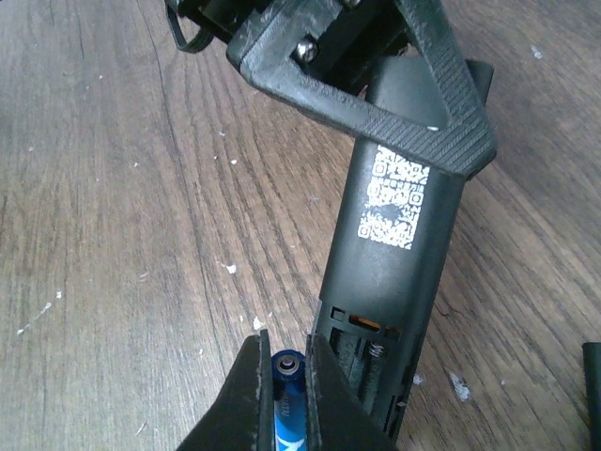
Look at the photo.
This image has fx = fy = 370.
So how far away from us is pixel column 156, row 385 in this picture? Give it in inches. Answer: 6.8 inches
Pixel column 502, row 231 — depth? Give it in inches. Answer: 6.4 inches
Is the distance from the camera to pixel column 355, row 81 greater than the distance to pixel column 514, row 206? Yes or no? Answer: No
closest to cam between pixel column 534, row 89 and pixel column 423, row 402? Answer: Pixel column 423, row 402
What's the camera's distance to pixel column 282, row 344? Give it in inches. Answer: 6.6 inches
Distance, pixel column 502, row 231 to pixel column 534, row 89? Give it in inches. Answer: 3.4 inches
